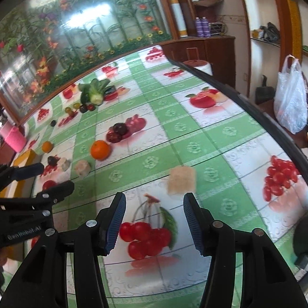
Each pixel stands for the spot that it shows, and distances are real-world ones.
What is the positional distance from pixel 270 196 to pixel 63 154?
392 mm

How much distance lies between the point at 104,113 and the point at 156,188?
0.265 metres

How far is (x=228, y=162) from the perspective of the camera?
17.7 centimetres

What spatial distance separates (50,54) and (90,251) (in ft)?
4.863

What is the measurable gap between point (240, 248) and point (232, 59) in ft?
5.571

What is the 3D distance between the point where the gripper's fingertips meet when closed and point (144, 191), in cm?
5.9

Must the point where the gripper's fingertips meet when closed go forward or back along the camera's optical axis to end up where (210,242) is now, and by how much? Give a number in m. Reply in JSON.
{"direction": "back", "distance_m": 0.063}

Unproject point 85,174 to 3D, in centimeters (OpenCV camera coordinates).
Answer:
(-11.7, 3.4, 22.9)

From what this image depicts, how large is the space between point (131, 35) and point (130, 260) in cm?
148.1

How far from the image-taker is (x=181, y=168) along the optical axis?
0.160 metres

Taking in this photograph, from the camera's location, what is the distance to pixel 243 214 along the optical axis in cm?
13.1

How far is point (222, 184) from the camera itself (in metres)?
0.162

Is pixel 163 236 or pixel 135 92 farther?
pixel 135 92

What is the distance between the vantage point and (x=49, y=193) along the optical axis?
0.383 feet

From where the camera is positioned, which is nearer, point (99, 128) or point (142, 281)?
point (142, 281)

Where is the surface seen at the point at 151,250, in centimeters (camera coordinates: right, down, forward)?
(-0.3, 10.6, 13.6)

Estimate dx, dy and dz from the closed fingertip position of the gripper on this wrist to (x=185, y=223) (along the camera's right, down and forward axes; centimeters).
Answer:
(3.5, 3.7, 1.8)

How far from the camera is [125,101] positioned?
0.362 meters

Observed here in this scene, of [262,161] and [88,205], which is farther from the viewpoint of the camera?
[88,205]

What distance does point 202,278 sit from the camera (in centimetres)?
10.0

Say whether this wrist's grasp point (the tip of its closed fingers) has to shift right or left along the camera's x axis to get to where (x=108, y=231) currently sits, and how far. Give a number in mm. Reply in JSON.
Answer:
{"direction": "left", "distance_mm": 26}

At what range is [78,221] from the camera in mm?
179

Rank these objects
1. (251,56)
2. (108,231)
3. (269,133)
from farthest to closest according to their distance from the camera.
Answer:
(251,56)
(269,133)
(108,231)

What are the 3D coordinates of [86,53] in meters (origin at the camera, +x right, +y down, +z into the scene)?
(-0.597, -0.900, 0.973)

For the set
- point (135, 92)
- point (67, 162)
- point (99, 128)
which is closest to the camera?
point (67, 162)

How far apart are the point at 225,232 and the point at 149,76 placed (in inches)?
19.25

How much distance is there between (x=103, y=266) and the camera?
131mm
